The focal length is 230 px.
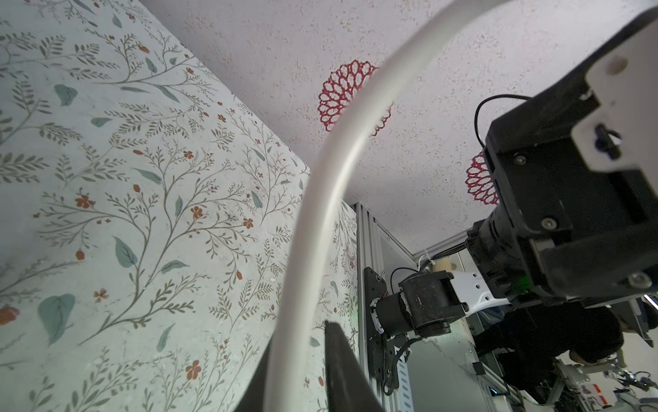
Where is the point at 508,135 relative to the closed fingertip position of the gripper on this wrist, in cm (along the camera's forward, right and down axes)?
(4.8, 12.2, -9.0)

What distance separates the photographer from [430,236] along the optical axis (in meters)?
0.721

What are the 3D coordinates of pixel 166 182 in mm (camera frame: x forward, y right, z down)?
(281, -178, -24)

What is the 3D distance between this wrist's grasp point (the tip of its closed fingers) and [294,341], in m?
0.042

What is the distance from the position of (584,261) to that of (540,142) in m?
0.067

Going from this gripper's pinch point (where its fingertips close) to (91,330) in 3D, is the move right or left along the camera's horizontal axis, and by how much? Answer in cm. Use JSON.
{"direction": "left", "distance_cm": 17.1}

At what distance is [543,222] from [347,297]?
0.326 m

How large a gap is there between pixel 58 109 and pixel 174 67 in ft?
0.660

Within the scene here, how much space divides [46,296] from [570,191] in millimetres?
357

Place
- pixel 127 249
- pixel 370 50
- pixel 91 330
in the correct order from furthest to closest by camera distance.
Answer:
pixel 370 50 → pixel 127 249 → pixel 91 330

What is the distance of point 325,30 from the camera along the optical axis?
0.461 meters

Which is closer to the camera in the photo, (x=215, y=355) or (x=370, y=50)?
(x=215, y=355)

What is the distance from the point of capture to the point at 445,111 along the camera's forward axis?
507 millimetres

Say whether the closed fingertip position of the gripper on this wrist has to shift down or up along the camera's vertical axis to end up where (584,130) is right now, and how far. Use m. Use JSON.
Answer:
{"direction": "up", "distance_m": 0.084}

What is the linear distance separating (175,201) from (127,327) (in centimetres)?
13.0

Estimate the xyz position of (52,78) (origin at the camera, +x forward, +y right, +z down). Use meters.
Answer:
(0.248, -0.281, -0.127)

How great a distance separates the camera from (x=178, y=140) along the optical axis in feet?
1.058

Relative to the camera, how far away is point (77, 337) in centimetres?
17.1

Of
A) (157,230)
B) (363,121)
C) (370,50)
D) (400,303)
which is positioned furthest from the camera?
(370,50)

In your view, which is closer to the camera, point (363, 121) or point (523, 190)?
point (363, 121)

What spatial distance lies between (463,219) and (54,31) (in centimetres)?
87.4

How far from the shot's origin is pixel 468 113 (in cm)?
50.3

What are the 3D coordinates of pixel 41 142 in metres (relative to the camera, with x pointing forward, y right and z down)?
(0.214, -0.252, -0.054)

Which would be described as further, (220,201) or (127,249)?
(220,201)

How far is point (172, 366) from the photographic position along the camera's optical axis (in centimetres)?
20.1

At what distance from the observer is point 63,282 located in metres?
0.180

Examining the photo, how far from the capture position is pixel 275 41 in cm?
48.7
